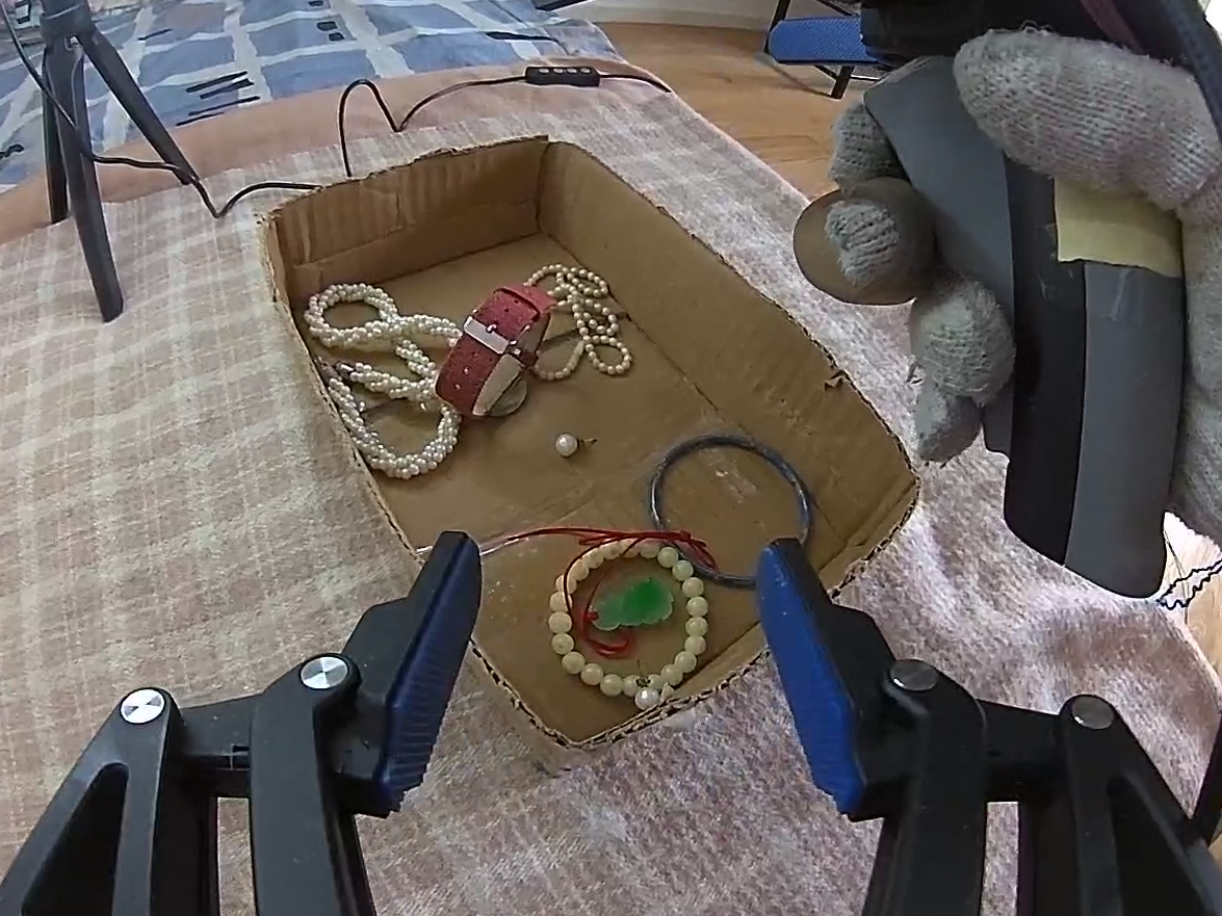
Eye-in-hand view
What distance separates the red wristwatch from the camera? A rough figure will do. 23 centimeters
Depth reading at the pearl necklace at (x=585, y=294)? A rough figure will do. 33 centimeters
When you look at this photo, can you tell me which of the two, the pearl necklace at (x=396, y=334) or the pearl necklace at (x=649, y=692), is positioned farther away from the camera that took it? The pearl necklace at (x=396, y=334)
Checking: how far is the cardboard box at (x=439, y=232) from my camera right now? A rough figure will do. 32 centimeters
